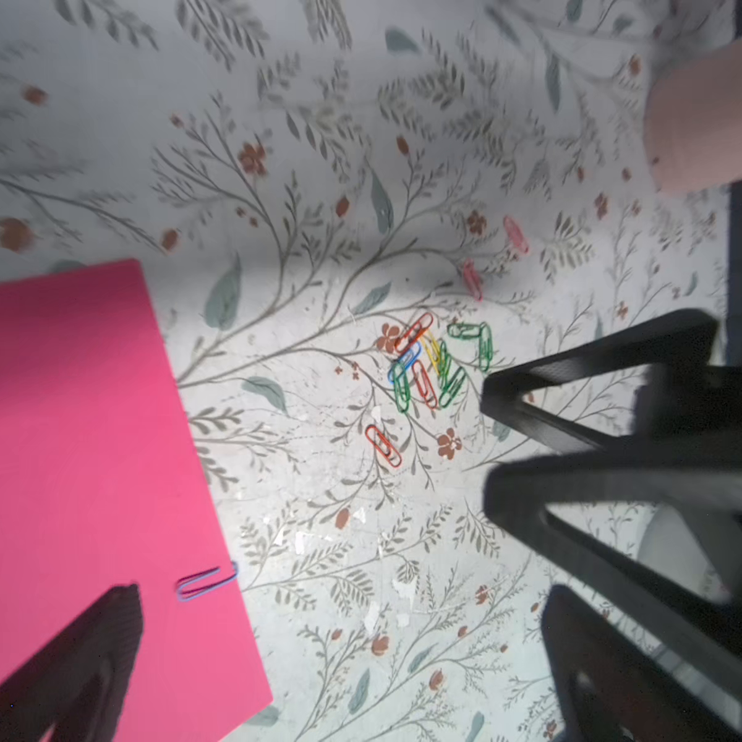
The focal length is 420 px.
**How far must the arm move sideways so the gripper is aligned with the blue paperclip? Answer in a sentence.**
Relative to the jaws, the side-to-side position of the blue paperclip is 6 centimeters to the left.

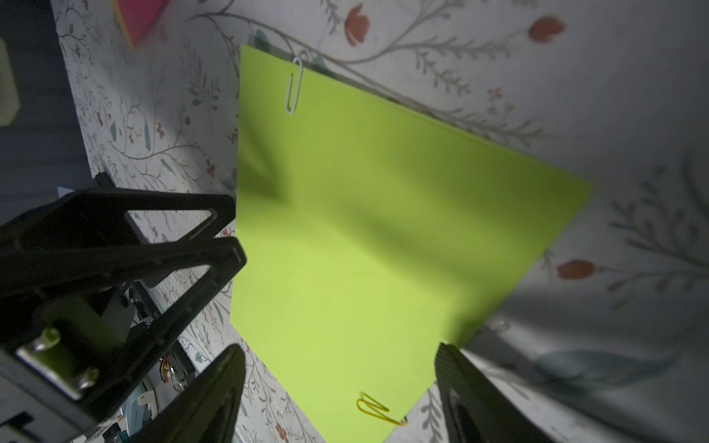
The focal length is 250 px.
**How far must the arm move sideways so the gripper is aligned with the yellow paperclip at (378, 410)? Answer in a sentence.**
Relative to the jaws, the side-to-side position of the yellow paperclip at (378, 410) is 2 centimeters to the right.

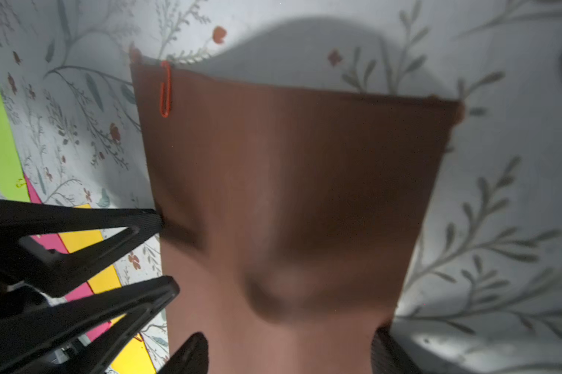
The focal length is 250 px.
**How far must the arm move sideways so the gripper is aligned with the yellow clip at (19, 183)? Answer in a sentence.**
Relative to the jaws, the side-to-side position of the yellow clip at (19, 183) is 34 centimeters to the left.

